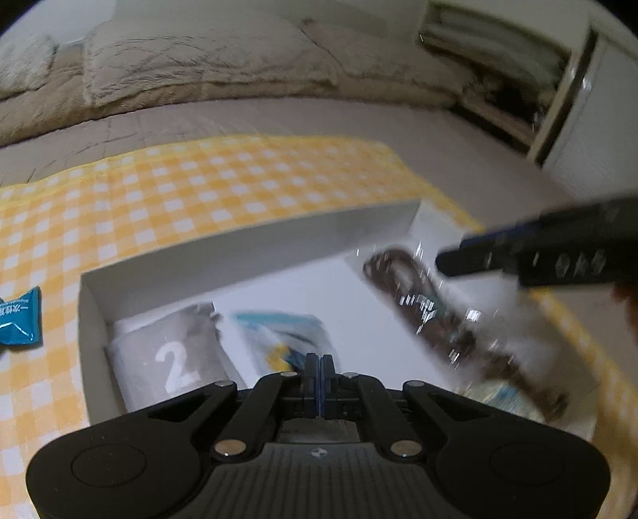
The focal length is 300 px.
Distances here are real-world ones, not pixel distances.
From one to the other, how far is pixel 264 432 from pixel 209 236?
14.9 cm

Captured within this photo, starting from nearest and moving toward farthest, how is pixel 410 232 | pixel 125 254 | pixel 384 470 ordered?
1. pixel 384 470
2. pixel 125 254
3. pixel 410 232

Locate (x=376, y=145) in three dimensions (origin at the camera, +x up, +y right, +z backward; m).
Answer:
(0.281, 0.112, -0.517)

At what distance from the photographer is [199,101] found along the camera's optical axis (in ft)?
1.83

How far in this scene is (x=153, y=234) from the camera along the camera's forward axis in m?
0.24

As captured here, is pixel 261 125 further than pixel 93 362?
Yes

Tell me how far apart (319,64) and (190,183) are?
2.235ft

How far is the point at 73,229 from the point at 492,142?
4.462 ft

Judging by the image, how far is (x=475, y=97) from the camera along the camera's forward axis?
3.633ft

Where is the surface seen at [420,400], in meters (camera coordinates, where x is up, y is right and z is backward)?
(-0.033, 0.031, -0.082)

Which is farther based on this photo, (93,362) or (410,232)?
(410,232)

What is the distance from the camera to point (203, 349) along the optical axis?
15.4cm

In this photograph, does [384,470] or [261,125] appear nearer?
[384,470]

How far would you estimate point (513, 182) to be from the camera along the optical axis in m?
0.66

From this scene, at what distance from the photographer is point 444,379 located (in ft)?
0.68

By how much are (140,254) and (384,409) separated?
163 millimetres

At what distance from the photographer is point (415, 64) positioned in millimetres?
898

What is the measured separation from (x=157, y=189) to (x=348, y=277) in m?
0.23

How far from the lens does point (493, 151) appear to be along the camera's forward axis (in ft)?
2.77

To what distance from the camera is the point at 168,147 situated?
13.97 inches

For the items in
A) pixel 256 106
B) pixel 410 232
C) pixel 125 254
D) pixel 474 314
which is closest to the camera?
pixel 125 254

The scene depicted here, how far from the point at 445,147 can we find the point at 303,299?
2.283 feet

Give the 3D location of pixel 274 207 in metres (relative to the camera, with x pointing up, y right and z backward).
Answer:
(0.089, -0.047, -0.308)
